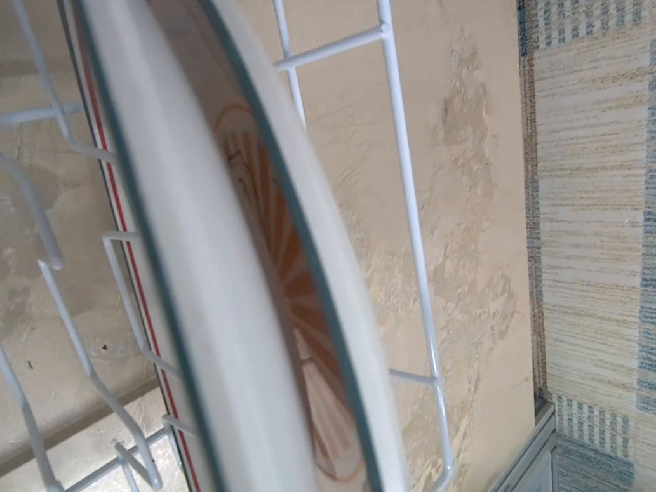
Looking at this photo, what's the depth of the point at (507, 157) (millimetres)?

Roughly 465 mm.

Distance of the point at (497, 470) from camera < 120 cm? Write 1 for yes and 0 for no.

1

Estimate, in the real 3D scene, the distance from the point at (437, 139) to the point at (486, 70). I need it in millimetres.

I'd say 100 mm.

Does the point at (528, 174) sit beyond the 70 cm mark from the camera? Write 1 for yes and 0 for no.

0

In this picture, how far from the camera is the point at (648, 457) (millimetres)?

Depth: 541 mm.

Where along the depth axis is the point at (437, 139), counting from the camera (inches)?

It's roughly 15.0 in from the lens.

